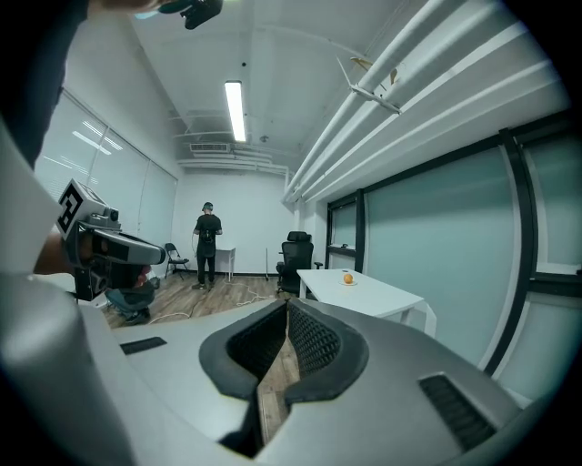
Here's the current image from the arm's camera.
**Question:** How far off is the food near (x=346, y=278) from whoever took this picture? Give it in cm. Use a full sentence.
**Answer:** The food near (x=346, y=278) has a depth from the camera of 99.5 cm.

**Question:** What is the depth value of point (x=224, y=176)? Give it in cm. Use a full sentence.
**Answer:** The distance from the camera to point (x=224, y=176) is 330.4 cm.

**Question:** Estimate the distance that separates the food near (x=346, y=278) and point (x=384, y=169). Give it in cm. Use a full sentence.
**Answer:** The segment joining the food near (x=346, y=278) and point (x=384, y=169) has a length of 111.9 cm.

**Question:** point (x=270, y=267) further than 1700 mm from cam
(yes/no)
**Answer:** yes

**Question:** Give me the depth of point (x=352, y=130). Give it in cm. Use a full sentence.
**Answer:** From where the picture was taken, point (x=352, y=130) is about 98.8 cm away.

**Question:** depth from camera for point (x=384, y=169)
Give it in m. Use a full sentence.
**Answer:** From the lens, point (x=384, y=169) is about 1.158 m away.

